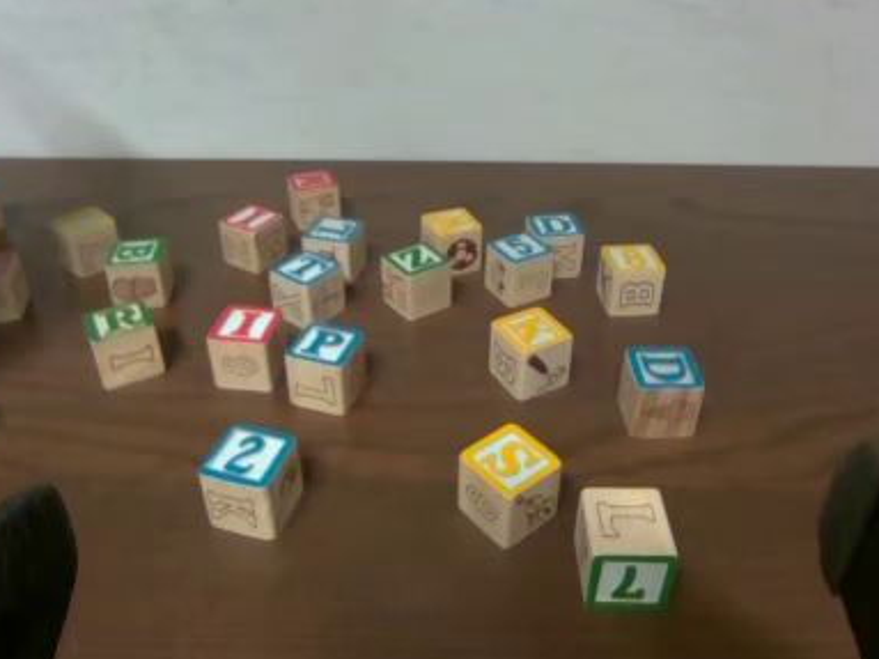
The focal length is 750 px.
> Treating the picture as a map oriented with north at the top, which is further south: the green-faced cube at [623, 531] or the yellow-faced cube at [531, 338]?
the green-faced cube
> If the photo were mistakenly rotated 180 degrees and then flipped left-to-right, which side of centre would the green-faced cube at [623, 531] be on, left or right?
right
